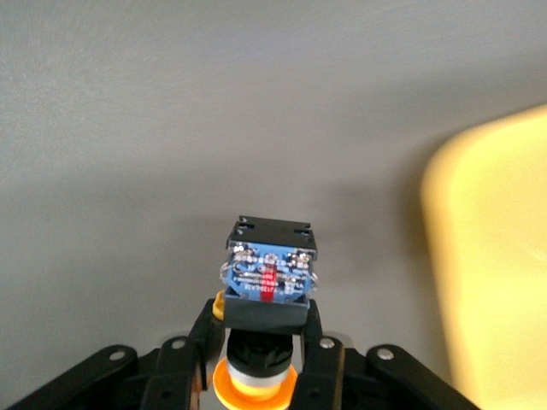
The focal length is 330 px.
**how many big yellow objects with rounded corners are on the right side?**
There is one.

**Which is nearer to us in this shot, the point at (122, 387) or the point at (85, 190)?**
the point at (122, 387)

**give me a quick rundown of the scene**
Black gripper fingers come in from the bottom edge around a part with a blue and black block and a round orange-yellow piece. Behind it is a plain grey surface, and a blurry yellow object with rounded corners is cut off at the right edge.

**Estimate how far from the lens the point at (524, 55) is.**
roughly 0.201 m

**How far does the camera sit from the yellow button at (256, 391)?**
roughly 0.146 m

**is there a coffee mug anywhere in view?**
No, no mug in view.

